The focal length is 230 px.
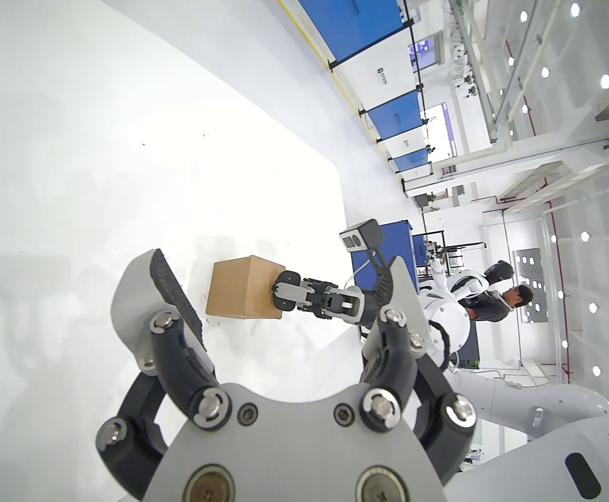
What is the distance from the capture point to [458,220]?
20.366 feet

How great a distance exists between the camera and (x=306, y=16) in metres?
2.504

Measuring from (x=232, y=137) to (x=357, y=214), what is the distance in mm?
3144

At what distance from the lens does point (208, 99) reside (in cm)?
38.9

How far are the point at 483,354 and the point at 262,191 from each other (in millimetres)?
8185

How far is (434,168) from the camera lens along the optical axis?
220.72 inches

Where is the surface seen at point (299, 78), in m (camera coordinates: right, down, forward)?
(0.037, -1.941, 2.405)

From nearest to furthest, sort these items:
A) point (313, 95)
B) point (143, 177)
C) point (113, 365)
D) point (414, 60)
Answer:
point (113, 365)
point (143, 177)
point (313, 95)
point (414, 60)

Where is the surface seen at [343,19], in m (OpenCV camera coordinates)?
(0.563, -2.832, 2.538)

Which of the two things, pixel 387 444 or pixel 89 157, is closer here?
pixel 387 444

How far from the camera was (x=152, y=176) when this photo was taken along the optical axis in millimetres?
293

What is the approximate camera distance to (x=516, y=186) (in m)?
5.669

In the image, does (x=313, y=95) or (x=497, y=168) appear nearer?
(x=313, y=95)

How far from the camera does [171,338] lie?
0.225 ft

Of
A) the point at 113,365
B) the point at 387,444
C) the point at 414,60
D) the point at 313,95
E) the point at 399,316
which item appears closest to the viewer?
the point at 387,444

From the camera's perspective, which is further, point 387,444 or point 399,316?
point 399,316

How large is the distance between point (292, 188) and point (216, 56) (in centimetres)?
147.3

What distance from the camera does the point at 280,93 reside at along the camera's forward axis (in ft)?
6.628

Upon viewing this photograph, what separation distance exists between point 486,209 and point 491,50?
3.705m

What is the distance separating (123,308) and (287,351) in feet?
1.461

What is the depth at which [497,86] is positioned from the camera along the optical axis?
4590 millimetres

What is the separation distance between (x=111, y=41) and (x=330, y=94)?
3.600m

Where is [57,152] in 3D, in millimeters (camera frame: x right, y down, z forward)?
(-239, -104, 209)
